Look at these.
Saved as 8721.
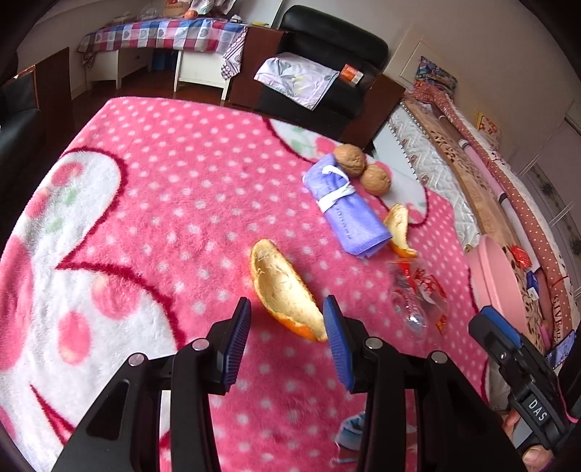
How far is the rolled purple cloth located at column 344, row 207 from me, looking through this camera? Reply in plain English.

Its depth is about 171 mm.

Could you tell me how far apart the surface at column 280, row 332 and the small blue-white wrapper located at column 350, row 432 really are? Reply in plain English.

Close to 75 mm.

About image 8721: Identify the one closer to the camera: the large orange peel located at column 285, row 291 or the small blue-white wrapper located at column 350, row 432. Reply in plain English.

The small blue-white wrapper is the nearer one.

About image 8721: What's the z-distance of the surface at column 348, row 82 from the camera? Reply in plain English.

1094 mm, roughly.

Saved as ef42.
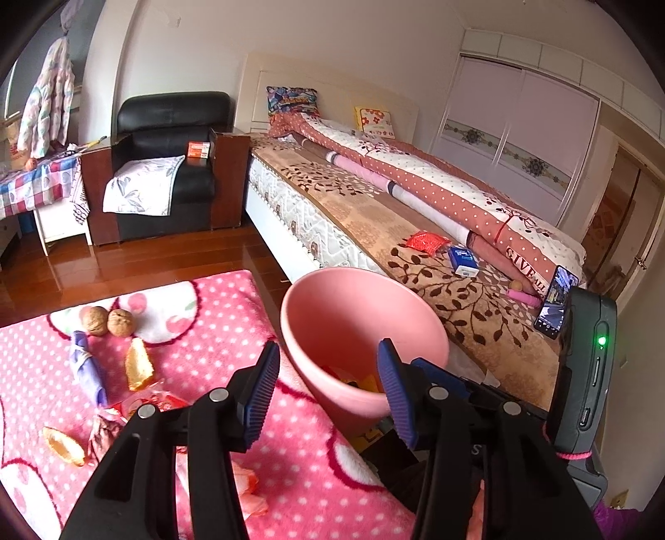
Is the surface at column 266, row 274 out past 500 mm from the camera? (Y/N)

Y.

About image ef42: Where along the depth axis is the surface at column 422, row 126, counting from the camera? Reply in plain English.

I'd estimate 2307 mm.

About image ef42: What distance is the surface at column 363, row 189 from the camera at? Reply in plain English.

I'd estimate 810 mm.

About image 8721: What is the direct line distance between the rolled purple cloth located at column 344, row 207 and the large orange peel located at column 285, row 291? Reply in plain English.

Around 81 mm, point to point.

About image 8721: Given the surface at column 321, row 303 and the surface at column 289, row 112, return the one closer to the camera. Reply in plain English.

Should be the surface at column 321, row 303.

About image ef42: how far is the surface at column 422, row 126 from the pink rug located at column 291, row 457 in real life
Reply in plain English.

3008 mm

